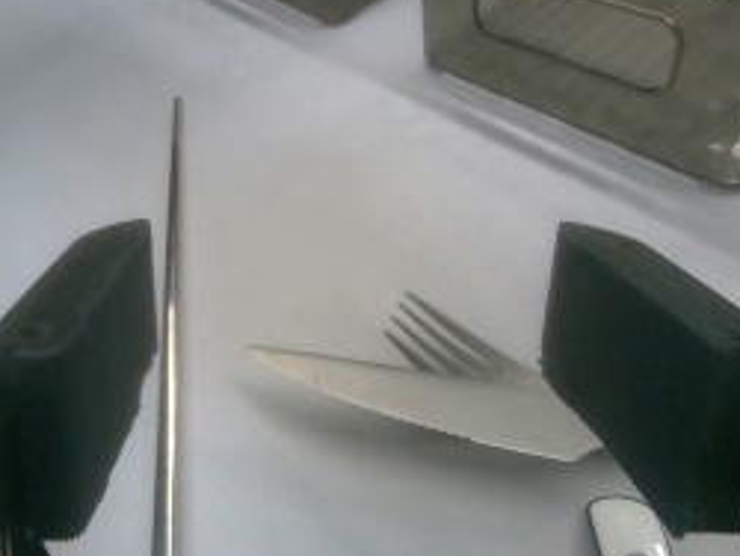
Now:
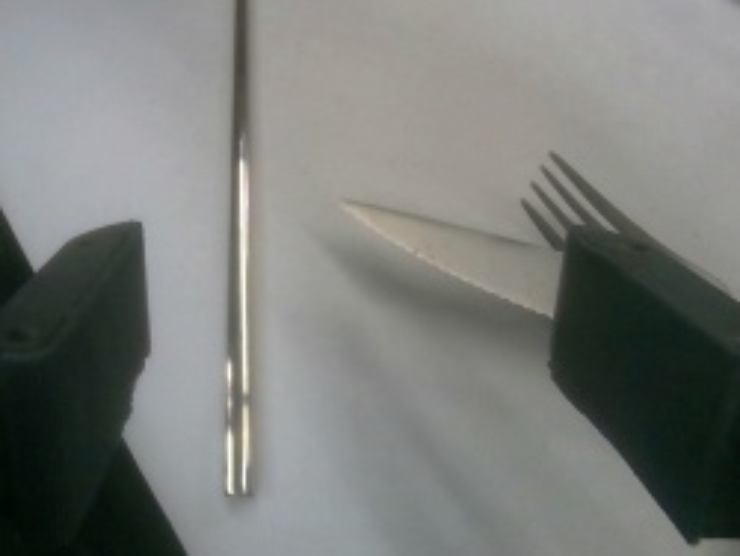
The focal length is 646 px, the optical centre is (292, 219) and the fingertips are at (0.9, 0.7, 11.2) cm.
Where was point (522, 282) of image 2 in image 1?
[393, 397]
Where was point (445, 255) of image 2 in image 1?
[329, 382]
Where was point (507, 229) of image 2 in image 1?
[384, 359]
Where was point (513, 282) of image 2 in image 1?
[386, 398]
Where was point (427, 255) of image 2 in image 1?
[315, 383]
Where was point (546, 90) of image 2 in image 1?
[412, 246]
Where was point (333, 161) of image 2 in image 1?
[245, 319]
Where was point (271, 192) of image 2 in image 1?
[196, 351]
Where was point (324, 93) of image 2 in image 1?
[238, 266]
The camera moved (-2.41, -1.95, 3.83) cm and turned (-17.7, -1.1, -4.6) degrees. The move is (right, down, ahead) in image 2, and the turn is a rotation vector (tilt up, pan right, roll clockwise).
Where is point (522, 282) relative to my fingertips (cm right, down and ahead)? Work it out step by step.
In image 1: (393, 397)
Lens distortion: small
With the camera's turn undone = (393, 397) rotated by (17.7, 1.1, 4.6) degrees = (396, 201)
Parallax in x = 396 − 522 = -126 px
Pixels from centre = 396 − 292 = 104 px
Depth = (focal length × move right − pixels from centre × move ahead) ÷ parallax = (646 × (-2.41) − 104 × 3.83) ÷ (-126) = (-1556.86 − 398.32) ÷ (-126) = -1955.18 ÷ (-126) = 15.5 cm
Right of the camera = (x − centre x) × depth ÷ focal length = (522 − 292) × 15.5 ÷ 646 = 5.5 cm
Down from the camera = (y − centre y) × depth ÷ focal length = (282 − 219) × 15.5 ÷ 646 = 1.5 cm
From the fingertips = (right, down, depth) − fingertips = (5.5, 1.5, 15.5) − (0.9, 0.7, 11.2) = (4.6, 0.8, 4.3) cm
Between the fingers? no
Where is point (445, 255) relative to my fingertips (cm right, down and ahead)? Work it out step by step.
In image 1: (329, 382)
Lens distortion: small
With the camera's turn undone = (329, 382) rotated by (17.7, 1.1, 4.6) degrees = (335, 182)
Parallax in x = 335 − 445 = -110 px
Pixels from centre = 335 − 292 = 43 px
Depth = (focal length × move right − pixels from centre × move ahead) ÷ parallax = (646 × (-2.41) − 43 × 3.83) ÷ (-110) = (-1556.86 − 164.69) ÷ (-110) = -1721.55 ÷ (-110) = 15.7 cm
Right of the camera = (x − centre x) × depth ÷ focal length = (445 − 292) × 15.7 ÷ 646 = 3.7 cm
Down from the camera = (y − centre y) × depth ÷ focal length = (255 − 219) × 15.7 ÷ 646 = 0.9 cm
From the fingertips = (right, down, depth) − fingertips = (3.7, 0.9, 15.7) − (0.9, 0.7, 11.2) = (2.8, 0.2, 4.5) cm
Between the fingers? no
